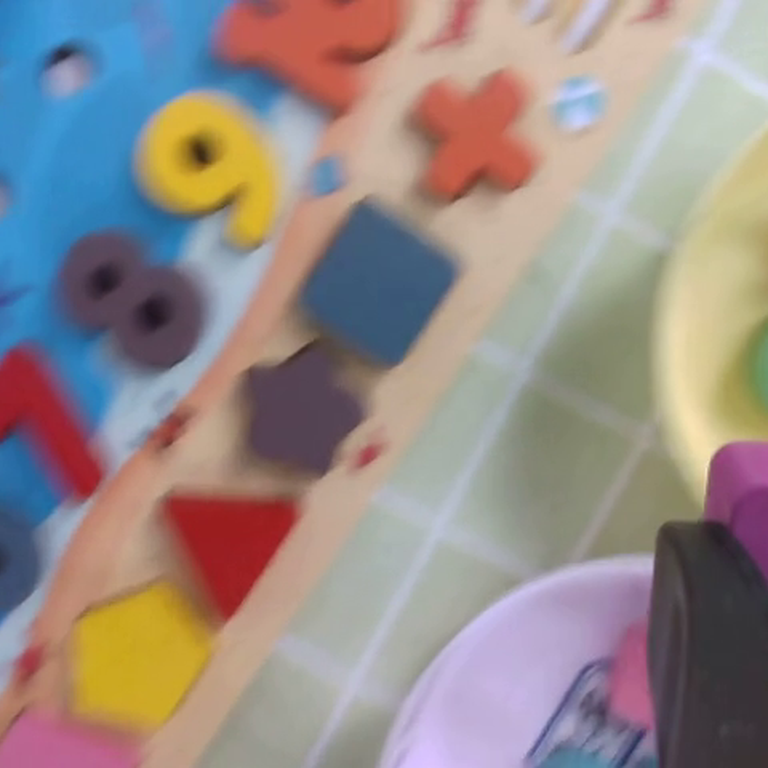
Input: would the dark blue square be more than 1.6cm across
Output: Yes.
